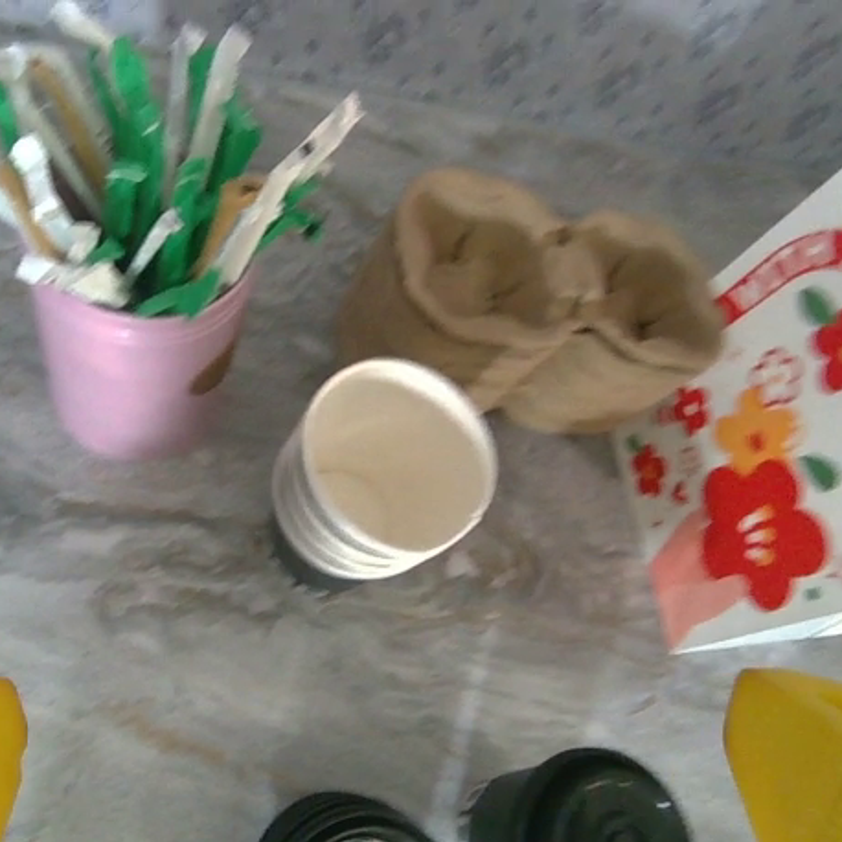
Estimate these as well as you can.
<question>Do you need to move left to be aligned with the black lid at (x=605, y=822)? True or false?</question>
<answer>false</answer>
<question>From the wrist camera view, how far is the brown cardboard cup carrier from the fingertips in millimeters? Roughly is fine.</question>
<answer>324mm</answer>
<question>Is it an upward or downward move in the gripper's image to point at the black lid at (x=605, y=822)?</question>
<answer>down</answer>
<question>Robot, how far forward along the approach axis is the black lid at (x=605, y=822) from your fingertips in millimeters? Roughly is fine.</question>
<answer>139mm</answer>
